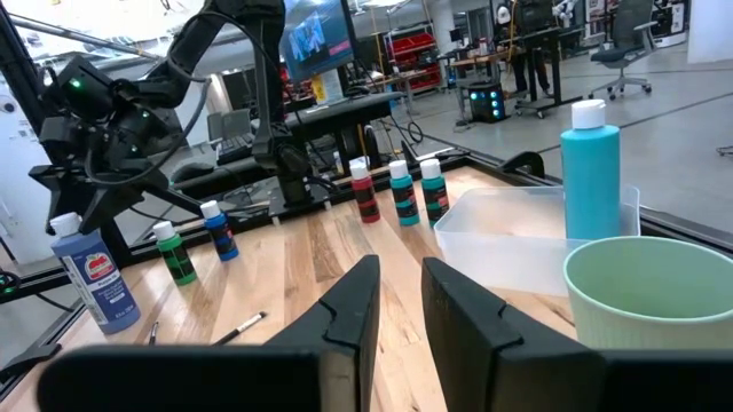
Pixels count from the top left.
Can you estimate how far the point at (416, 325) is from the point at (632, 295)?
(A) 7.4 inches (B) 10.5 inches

A

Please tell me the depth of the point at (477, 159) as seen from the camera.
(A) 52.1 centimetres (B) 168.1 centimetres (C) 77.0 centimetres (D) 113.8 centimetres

C

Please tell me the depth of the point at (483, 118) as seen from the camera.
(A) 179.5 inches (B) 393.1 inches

A

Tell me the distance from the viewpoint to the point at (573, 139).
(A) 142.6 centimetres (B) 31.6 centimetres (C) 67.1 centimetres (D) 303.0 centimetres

B

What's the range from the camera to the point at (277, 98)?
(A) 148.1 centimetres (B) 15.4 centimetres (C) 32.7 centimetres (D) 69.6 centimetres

D

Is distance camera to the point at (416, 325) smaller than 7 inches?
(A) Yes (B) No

B

